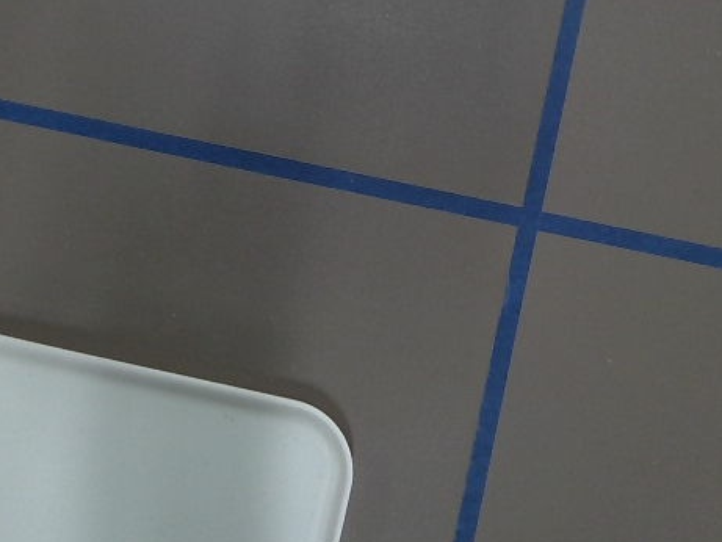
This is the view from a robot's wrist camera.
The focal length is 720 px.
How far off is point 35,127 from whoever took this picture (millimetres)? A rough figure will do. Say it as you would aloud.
Three hundred fifty-seven millimetres
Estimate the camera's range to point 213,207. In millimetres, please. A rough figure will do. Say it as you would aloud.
Three hundred sixty-three millimetres
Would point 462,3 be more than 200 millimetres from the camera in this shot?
Yes
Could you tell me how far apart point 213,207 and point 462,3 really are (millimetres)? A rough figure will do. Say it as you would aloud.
One hundred sixty-five millimetres
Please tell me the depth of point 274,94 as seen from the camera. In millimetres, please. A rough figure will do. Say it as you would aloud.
Three hundred sixty-three millimetres
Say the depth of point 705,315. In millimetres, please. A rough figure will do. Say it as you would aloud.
Three hundred seventy-eight millimetres
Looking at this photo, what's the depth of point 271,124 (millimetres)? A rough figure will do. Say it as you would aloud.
Three hundred sixty-four millimetres
